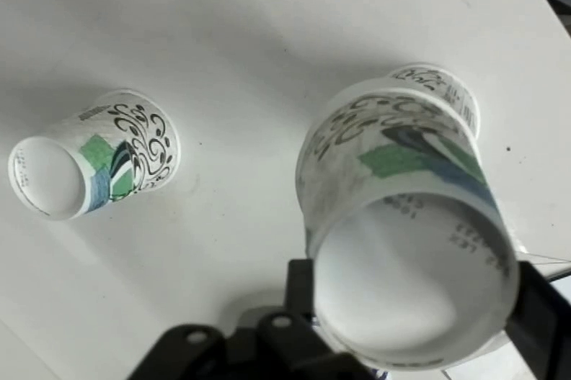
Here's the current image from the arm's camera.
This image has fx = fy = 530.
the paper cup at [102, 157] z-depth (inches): 14.3
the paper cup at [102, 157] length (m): 0.129
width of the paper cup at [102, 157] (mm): 67
